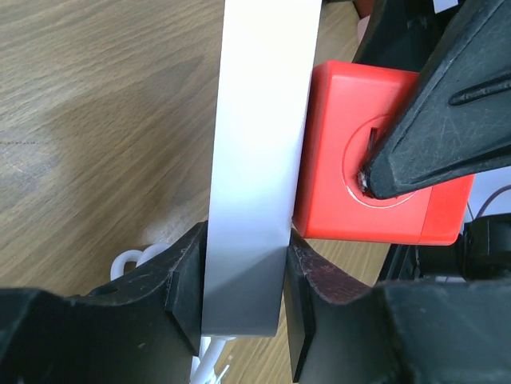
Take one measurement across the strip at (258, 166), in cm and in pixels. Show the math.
Real size: about 2.9 cm
Opposite edges: (213, 163), (298, 170)
Size in pixels = sqrt((298 - 213)^2 + (170 - 163)^2) = 85 px
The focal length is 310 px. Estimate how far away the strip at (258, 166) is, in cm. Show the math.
Depth = focal length * real size / size in pixels = 310 * 2.9 / 85 = 10.6 cm
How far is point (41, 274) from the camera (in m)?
0.158
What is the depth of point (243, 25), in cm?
9.8
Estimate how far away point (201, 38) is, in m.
0.246
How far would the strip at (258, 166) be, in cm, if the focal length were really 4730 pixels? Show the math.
Depth = focal length * real size / size in pixels = 4730 * 2.9 / 85 = 161.4 cm
